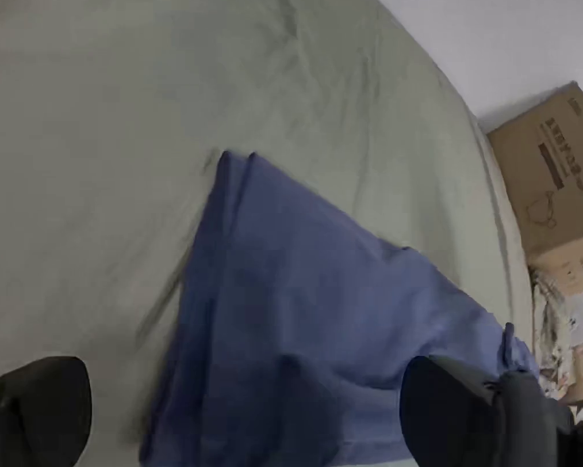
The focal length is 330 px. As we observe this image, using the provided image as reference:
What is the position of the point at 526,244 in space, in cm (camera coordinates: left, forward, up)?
(-80.2, 94.1, -4.8)

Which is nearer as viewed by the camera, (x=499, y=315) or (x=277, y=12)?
(x=277, y=12)

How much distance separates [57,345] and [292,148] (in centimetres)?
19.1

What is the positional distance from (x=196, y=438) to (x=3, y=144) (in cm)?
15.0

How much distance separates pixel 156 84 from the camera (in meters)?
0.17

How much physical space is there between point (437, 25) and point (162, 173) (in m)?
1.12

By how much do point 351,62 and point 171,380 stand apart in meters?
0.41

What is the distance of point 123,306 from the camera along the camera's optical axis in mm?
117

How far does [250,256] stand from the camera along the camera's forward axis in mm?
164

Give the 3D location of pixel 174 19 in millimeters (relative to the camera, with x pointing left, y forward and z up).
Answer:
(83, 198, 160)

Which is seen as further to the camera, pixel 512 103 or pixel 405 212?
pixel 512 103

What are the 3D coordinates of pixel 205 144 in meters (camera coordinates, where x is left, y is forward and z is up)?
(0.048, 0.177, 0.051)

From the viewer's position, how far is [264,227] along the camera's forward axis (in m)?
0.18

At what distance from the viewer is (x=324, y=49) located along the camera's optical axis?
0.35 metres

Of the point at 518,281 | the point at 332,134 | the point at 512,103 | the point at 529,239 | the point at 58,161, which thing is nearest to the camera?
the point at 58,161

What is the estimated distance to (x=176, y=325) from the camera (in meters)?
0.13

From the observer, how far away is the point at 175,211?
150mm

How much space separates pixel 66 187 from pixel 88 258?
0.03 metres

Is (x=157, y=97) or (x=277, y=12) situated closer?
(x=157, y=97)

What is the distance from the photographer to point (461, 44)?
0.92 metres

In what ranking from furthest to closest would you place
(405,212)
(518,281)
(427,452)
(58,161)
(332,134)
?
(518,281), (405,212), (332,134), (58,161), (427,452)

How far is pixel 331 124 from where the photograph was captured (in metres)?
0.28

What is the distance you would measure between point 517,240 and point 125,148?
3.582 feet
